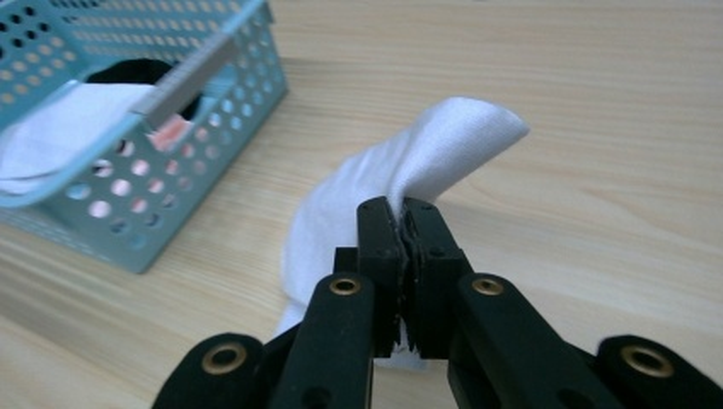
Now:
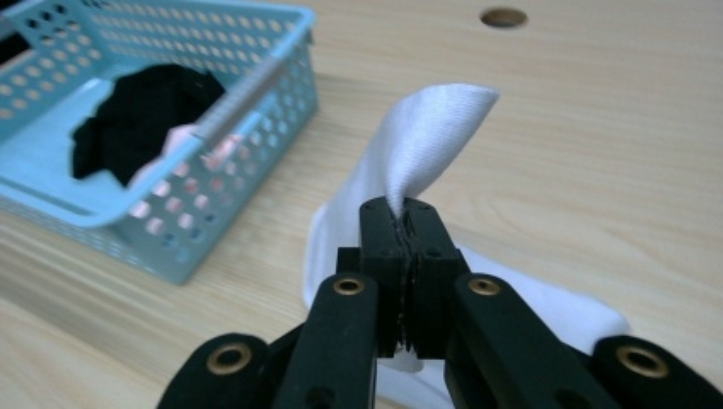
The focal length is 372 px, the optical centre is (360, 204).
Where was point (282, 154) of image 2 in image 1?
[249, 138]
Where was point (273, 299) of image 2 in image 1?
[234, 282]
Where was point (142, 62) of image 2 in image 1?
[115, 60]
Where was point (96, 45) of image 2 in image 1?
[70, 46]
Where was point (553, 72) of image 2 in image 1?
[532, 37]
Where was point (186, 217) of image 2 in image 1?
[140, 202]
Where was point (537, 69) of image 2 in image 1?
[516, 35]
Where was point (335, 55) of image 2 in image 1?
[308, 39]
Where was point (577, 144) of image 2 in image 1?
[556, 106]
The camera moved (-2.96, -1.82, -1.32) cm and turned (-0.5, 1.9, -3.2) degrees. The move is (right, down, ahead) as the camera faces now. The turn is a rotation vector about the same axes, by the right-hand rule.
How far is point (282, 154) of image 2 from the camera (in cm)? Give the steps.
Match in image 1: (249, 138)
Lens distortion: small
Without the rotation = (249, 138) rotated by (0.5, -1.9, 3.2) degrees = (239, 127)
Parallax in x = 239 − 282 = -43 px
Pixels from centre = 239 − 360 = -121 px
Depth = (focal length × move right − pixels from centre × move ahead) / parallax = (372 × (-2.96) − (-121) × (-1.32)) / (-43) = (-1101.12 − 159.72) / (-43) = -1260.84 / (-43) = 29.3 cm
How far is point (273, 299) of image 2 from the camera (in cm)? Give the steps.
Match in image 1: (234, 282)
Lens distortion: small
Without the rotation = (234, 282) rotated by (0.5, -1.9, 3.2) degrees = (216, 272)
Parallax in x = 216 − 273 = -57 px
Pixels from centre = 216 − 360 = -144 px
Depth = (focal length × move right − pixels from centre × move ahead) / parallax = (372 × (-2.96) − (-144) × (-1.32)) / (-57) = (-1101.12 − 190.08) / (-57) = -1291.2 / (-57) = 22.7 cm
